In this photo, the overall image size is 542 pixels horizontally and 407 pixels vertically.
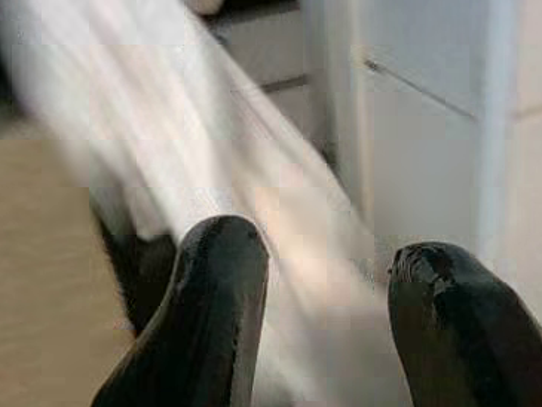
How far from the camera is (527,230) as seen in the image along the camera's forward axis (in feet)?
0.971

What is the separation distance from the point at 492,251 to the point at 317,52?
0.176m

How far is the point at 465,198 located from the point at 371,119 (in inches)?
3.89

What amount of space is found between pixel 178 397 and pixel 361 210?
0.367 metres

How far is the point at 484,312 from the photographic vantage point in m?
0.073

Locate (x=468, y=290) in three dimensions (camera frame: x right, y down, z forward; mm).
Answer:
(26, 11, 78)

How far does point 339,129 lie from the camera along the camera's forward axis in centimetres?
40.0

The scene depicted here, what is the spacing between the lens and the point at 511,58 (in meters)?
0.248

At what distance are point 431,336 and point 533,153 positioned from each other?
0.733 feet

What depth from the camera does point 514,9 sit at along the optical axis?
9.30 inches

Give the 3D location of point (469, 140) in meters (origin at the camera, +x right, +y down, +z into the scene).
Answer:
(0.095, -0.030, 0.283)

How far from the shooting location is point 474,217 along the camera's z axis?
30.0cm

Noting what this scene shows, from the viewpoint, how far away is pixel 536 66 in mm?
251

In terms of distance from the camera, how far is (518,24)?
0.240 m

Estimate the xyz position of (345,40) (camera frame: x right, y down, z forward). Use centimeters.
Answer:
(4.6, -10.0, 36.7)

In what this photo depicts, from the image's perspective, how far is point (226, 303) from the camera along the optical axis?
0.073m

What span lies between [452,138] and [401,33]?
64 millimetres
